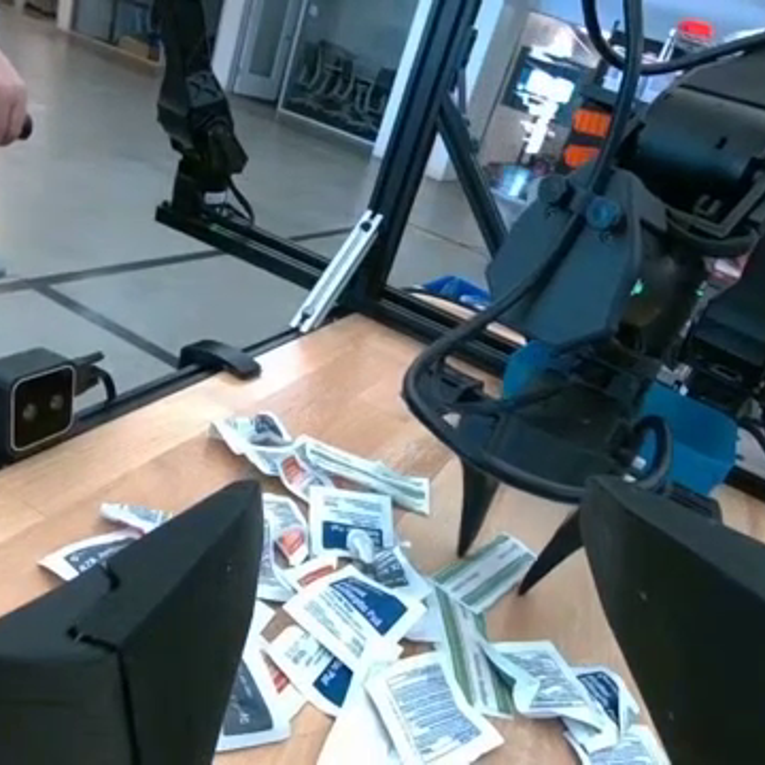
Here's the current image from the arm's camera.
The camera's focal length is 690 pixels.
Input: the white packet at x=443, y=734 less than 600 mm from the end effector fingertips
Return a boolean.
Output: true
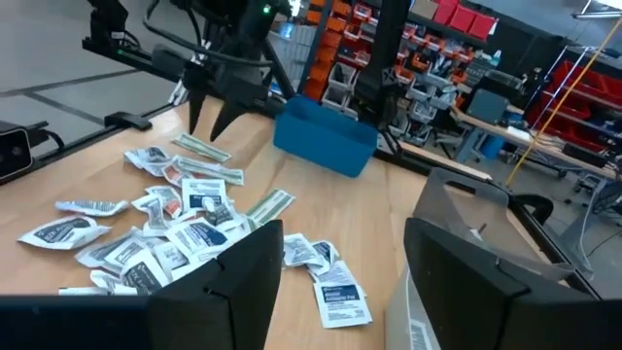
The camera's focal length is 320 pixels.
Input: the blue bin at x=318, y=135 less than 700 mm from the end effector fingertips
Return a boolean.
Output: true
